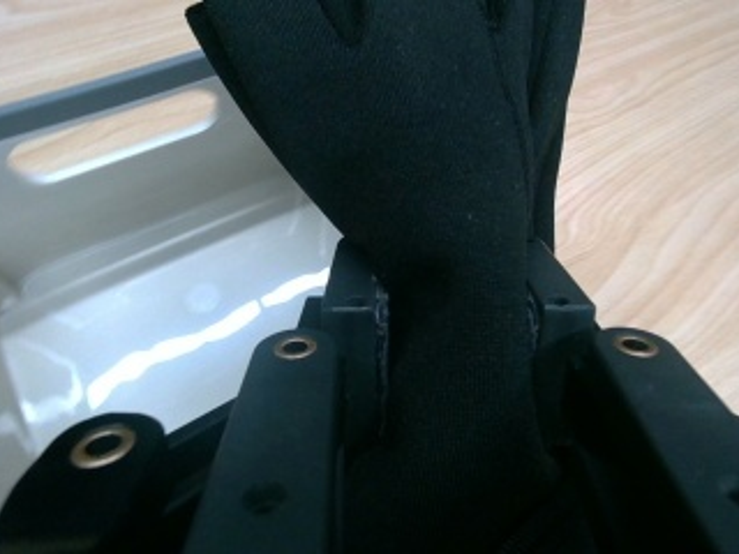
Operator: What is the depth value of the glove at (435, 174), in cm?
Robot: It's about 8.4 cm away.
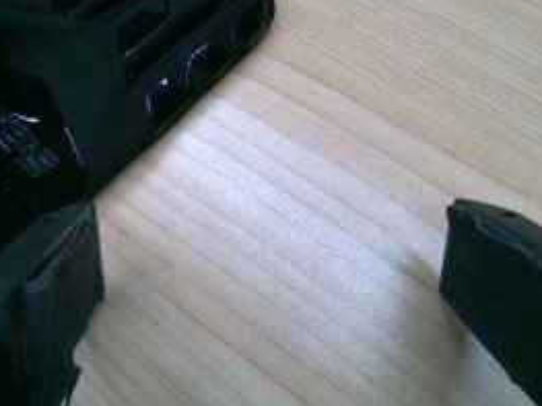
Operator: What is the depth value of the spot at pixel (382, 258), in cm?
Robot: It's about 11.1 cm away.
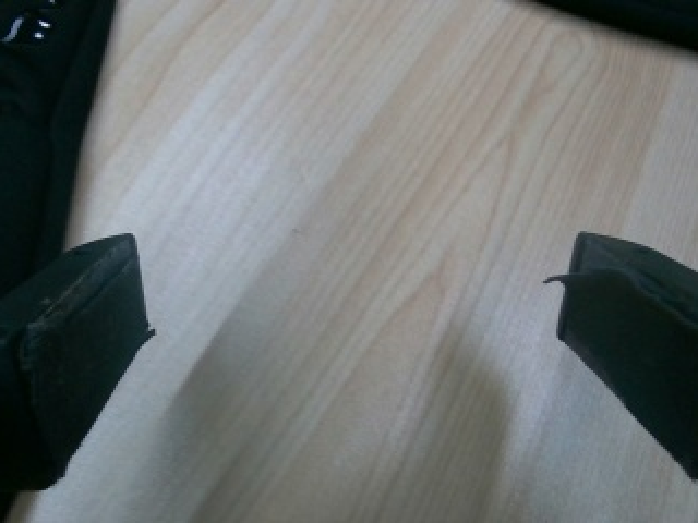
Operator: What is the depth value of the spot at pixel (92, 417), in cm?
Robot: It's about 7.0 cm away.
